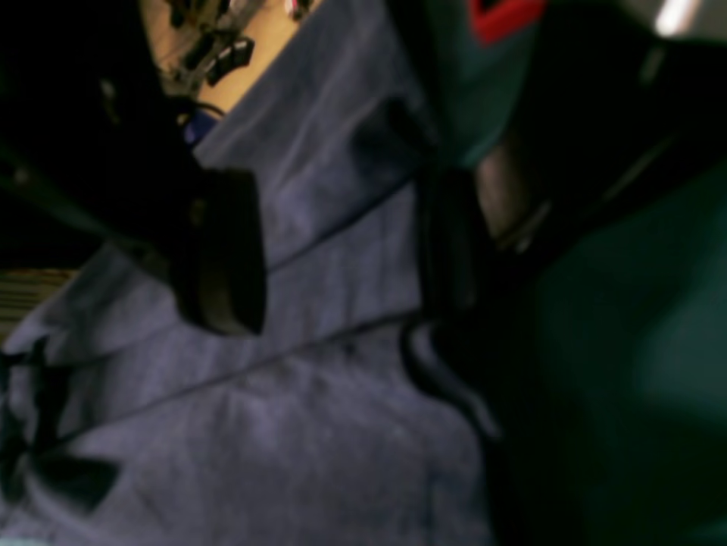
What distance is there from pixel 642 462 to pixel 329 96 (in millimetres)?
139

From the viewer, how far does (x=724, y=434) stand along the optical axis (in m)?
0.07

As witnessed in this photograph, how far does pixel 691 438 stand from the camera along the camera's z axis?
0.07m

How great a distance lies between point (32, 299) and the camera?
969 mm

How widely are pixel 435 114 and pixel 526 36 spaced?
2.9 cm

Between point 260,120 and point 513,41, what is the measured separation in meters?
0.10

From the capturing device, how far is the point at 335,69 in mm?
151

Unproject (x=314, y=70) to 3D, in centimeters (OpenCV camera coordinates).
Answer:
(-2.0, -8.0, 15.6)

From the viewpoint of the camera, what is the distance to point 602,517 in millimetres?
80

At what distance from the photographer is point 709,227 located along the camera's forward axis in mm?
73

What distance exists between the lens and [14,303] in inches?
36.68

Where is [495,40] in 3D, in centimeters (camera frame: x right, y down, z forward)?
(3.8, -6.7, 12.0)

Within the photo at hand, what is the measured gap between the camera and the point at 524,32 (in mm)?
115

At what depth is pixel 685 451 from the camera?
0.237ft

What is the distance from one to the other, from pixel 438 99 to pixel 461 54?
1.5 centimetres

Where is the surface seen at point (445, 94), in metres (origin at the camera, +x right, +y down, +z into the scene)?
(0.026, -0.056, 0.126)

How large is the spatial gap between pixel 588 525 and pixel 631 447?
0.02 meters
